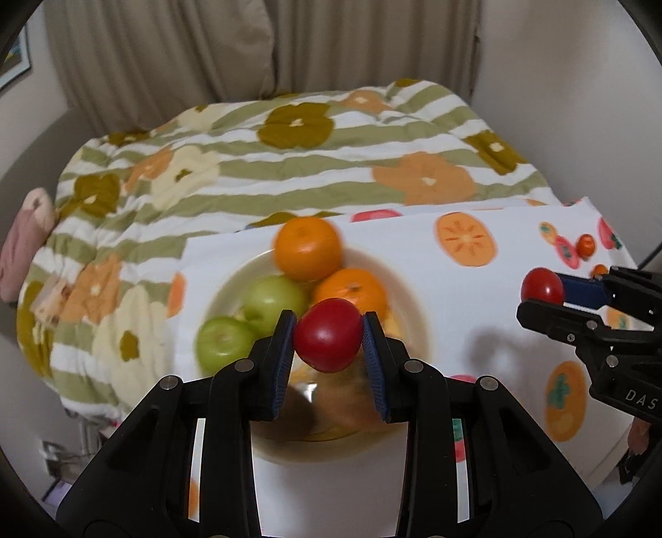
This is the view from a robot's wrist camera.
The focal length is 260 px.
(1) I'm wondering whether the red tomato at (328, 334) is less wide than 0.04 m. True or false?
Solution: True.
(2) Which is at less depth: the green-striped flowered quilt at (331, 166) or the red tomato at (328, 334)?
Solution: The red tomato.
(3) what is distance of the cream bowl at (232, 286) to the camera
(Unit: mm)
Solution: 223 mm.
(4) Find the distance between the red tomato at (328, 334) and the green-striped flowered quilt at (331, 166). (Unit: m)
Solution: 0.611 m.
